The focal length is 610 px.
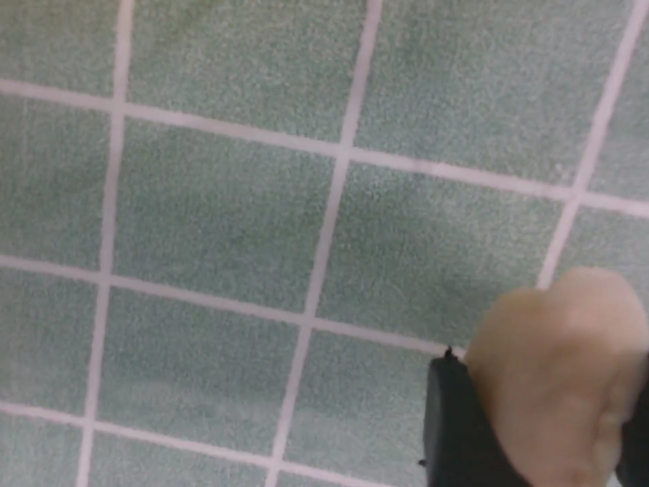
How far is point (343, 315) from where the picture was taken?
0.460 feet

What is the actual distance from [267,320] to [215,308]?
12 mm

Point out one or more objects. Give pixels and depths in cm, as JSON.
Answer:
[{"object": "dumpling", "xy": [559, 339], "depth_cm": 11.5}]

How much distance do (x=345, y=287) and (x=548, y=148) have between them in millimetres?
51

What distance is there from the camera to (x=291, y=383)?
0.146 meters

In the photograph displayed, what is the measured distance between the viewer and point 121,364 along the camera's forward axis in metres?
0.147

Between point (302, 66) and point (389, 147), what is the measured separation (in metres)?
0.024

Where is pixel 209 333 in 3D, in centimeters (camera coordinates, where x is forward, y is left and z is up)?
(14.3, 2.7, -2.1)

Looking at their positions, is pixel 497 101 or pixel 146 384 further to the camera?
pixel 146 384

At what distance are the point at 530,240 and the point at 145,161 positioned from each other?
0.084 metres

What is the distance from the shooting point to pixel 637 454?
10.1 centimetres

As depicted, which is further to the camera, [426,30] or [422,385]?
[422,385]

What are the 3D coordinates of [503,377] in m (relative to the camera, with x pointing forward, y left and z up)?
(0.116, -0.034, -0.025)

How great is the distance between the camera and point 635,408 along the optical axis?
10.1 cm

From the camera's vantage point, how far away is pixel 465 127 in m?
0.126

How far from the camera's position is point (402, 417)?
14.7 centimetres

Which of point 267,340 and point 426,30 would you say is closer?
point 426,30

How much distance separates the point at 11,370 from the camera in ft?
0.491
